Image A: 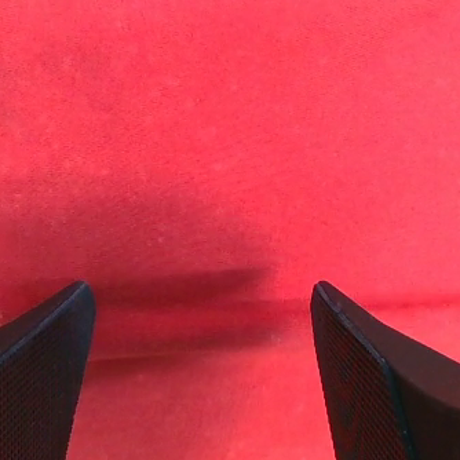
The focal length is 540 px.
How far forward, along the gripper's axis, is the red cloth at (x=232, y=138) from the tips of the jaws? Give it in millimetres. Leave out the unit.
46
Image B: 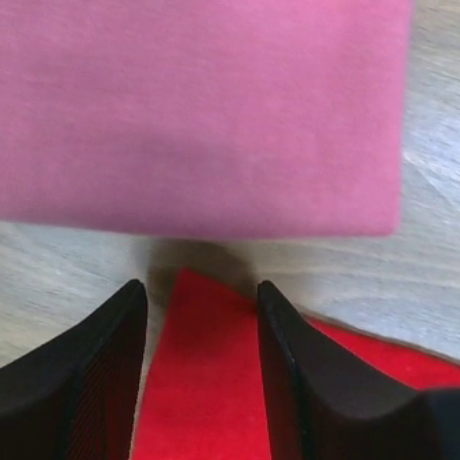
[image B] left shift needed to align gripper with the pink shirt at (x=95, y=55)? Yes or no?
Yes.
